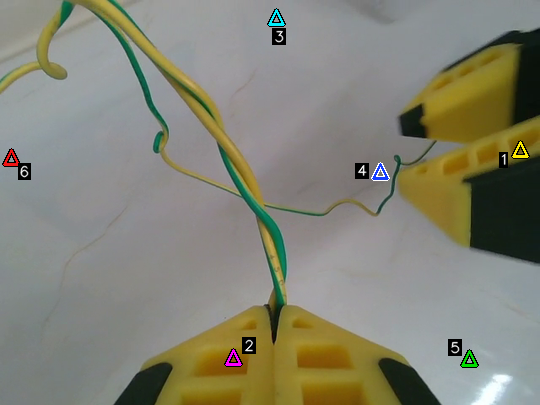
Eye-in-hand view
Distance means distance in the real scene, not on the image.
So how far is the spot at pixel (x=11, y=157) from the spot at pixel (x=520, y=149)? 43.1 centimeters.
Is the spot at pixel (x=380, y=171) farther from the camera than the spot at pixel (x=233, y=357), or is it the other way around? The spot at pixel (x=380, y=171).
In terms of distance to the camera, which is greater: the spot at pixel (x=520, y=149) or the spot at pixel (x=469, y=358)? The spot at pixel (x=469, y=358).
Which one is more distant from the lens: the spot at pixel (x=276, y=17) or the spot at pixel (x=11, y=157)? The spot at pixel (x=276, y=17).
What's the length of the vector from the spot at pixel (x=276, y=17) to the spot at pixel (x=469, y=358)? 45.3 centimeters.
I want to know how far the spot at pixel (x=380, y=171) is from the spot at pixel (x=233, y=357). 30.3 centimeters.
